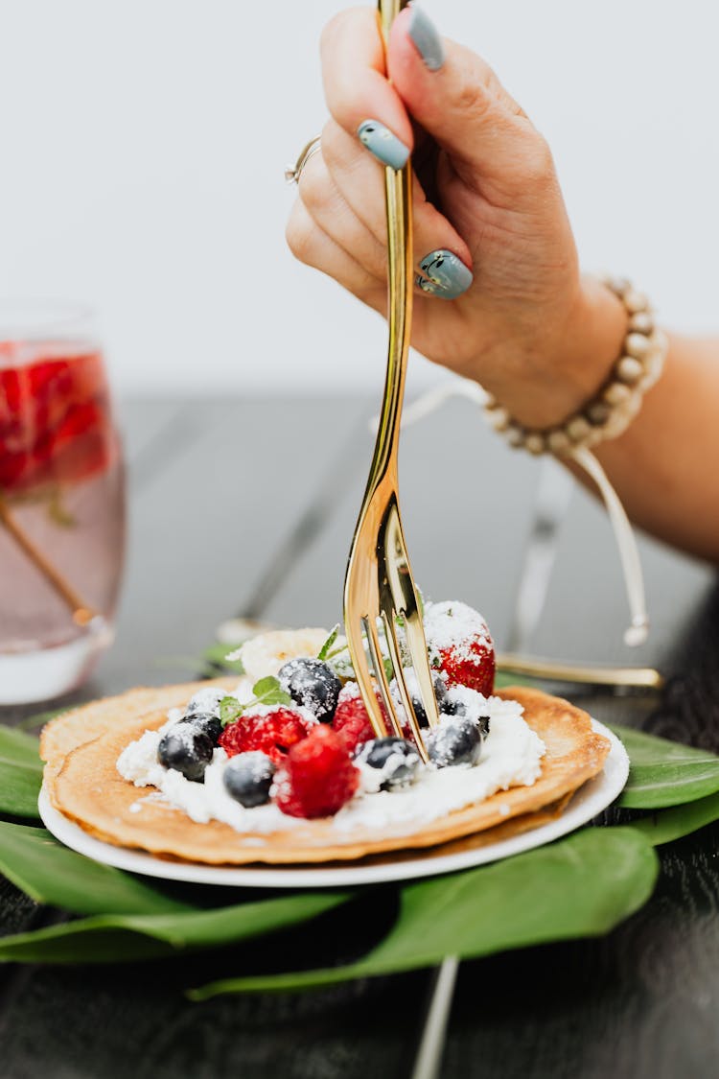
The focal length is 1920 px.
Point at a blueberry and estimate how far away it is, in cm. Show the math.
Pixel: (312, 687)
Edges: (287, 663), (335, 708)
Apparent span = √((335 - 287)² + (708 - 663)²) = 66 px
True span ≈ 1.9 cm
Distance from the camera = focal length × true span / apparent span = 1920 × 1.9 / 66 = 55.3 cm
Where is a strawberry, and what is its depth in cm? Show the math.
Pixel: (460, 645)
Edges: (438, 603), (487, 696)
Apparent span = √((487 - 438)² + (696 - 603)²) = 105 px
True span ≈ 3.1 cm
Distance from the camera = focal length × true span / apparent span = 1920 × 3.1 / 105 = 56.7 cm
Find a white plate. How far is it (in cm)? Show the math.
Pixel: (353, 875)
Edges: (55, 836), (612, 802)
Apparent span = √((612 - 55)² + (836 - 802)²) = 558 px
True span ≈ 14.3 cm
Distance from the camera = focal length × true span / apparent span = 1920 × 14.3 / 558 = 49.2 cm
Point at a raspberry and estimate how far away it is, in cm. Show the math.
Pixel: (266, 733)
Edges: (218, 742), (313, 725)
Apparent span = √((313 - 218)² + (742 - 725)²) = 97 px
True span ≈ 2.7 cm
Distance from the camera = focal length × true span / apparent span = 1920 × 2.7 / 97 = 53.4 cm
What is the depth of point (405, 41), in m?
0.534
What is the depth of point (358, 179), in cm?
59.4
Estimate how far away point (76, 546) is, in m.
0.752
